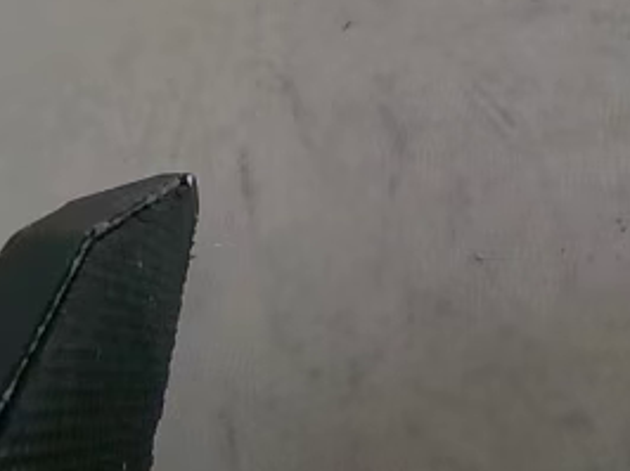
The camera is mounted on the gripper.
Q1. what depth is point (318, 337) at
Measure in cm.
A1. Maybe 11.5 centimetres.

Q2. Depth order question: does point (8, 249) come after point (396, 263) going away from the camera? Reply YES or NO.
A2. NO

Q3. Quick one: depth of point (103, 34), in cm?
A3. About 15.6 centimetres.

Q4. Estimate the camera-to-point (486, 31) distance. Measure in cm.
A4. 12.9 centimetres, roughly.

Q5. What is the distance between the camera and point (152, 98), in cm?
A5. Maybe 14.5 centimetres.

